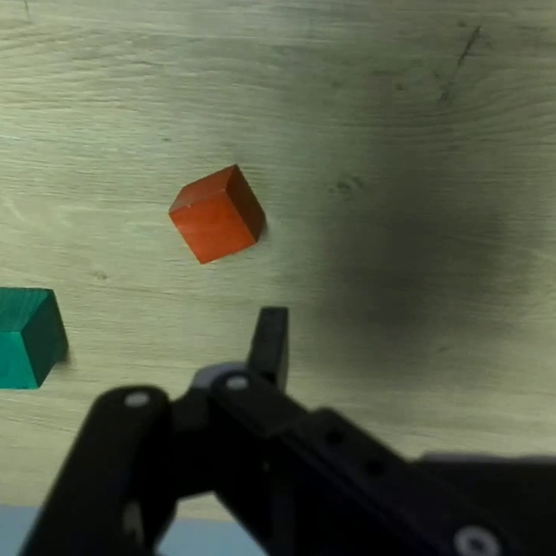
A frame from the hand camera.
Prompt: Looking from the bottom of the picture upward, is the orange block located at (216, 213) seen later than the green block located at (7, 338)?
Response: Yes.

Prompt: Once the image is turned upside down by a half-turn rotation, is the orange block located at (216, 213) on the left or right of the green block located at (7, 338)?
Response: Left.

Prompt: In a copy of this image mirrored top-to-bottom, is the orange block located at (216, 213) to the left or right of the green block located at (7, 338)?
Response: Right.

